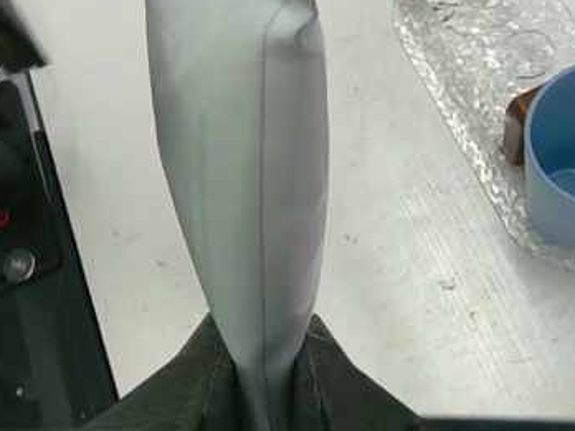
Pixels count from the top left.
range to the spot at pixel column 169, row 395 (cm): 9.0
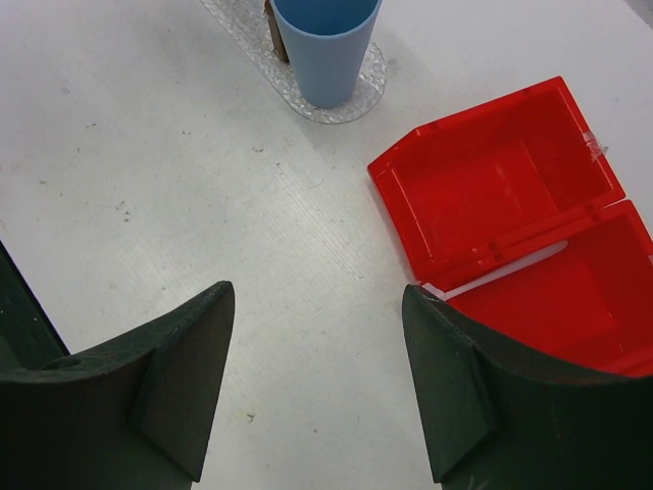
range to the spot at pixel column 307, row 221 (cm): 40.5
